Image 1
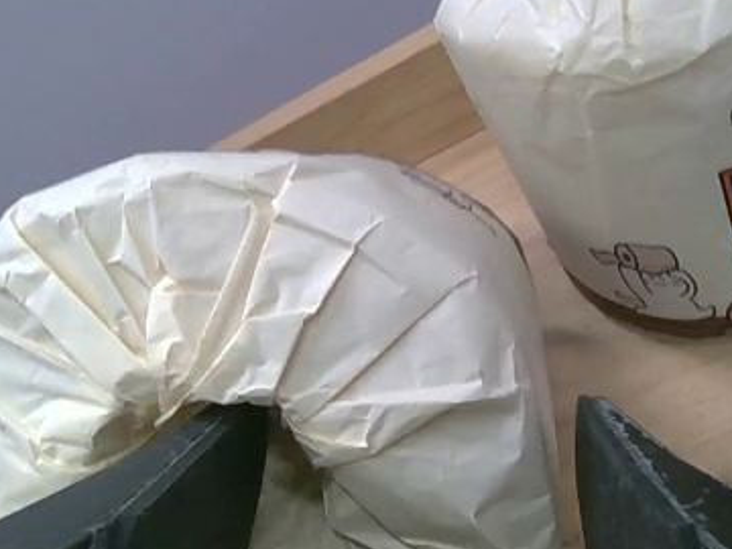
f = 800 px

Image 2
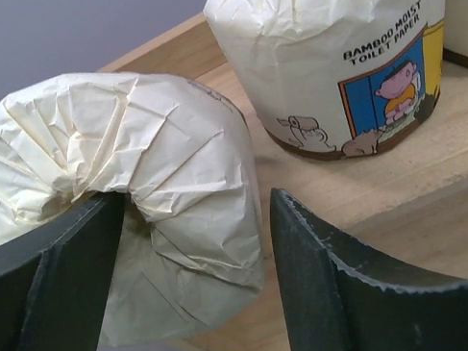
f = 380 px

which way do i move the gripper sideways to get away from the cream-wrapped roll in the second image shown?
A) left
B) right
A
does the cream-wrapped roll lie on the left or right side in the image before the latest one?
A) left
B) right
B
